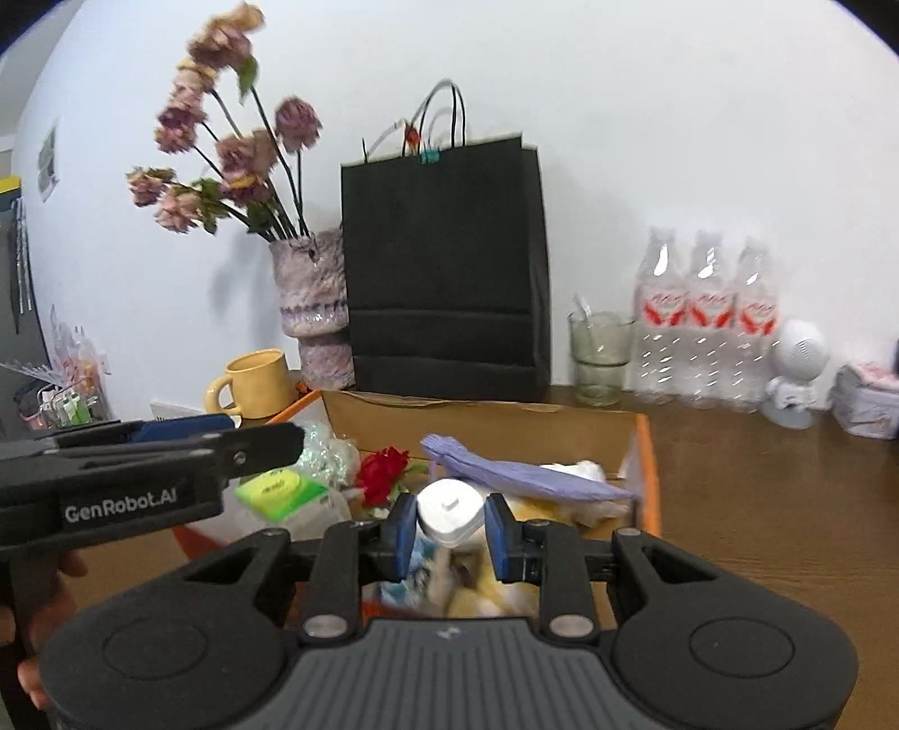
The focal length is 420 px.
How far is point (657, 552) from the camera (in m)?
0.080
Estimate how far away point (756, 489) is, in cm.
32.0
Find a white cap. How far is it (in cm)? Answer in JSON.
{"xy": [450, 505], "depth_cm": 14.8}
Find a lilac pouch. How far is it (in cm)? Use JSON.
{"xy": [510, 477], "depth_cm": 26.3}
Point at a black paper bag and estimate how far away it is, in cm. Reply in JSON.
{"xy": [444, 242], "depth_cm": 45.9}
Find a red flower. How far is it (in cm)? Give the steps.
Position in the image: (382, 470)
Edge pixels: (364, 499), (394, 447)
Apparent size = √((394 − 364)² + (499 − 447)²) = 60 px
True size ≈ 5.1 cm
Depth = focal length × true size / apparent size = 420 × 5.1 / 60 = 35.7 cm
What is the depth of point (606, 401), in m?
0.514
